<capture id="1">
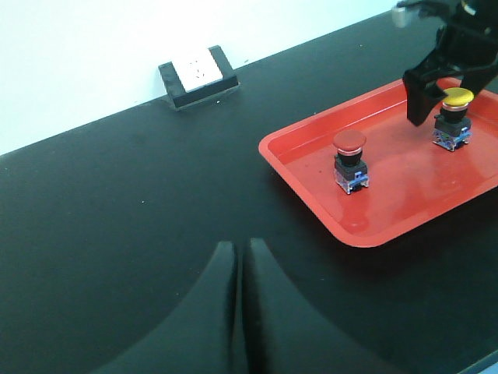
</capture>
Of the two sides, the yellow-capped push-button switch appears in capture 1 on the right.
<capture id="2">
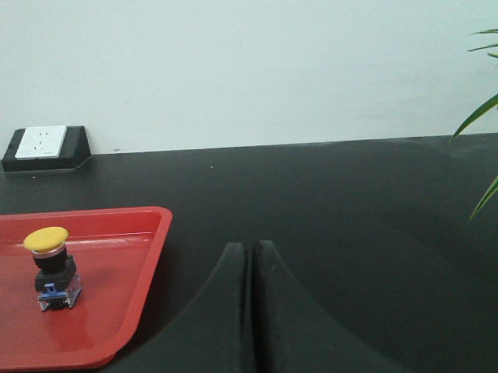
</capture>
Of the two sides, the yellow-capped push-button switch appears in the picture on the left.
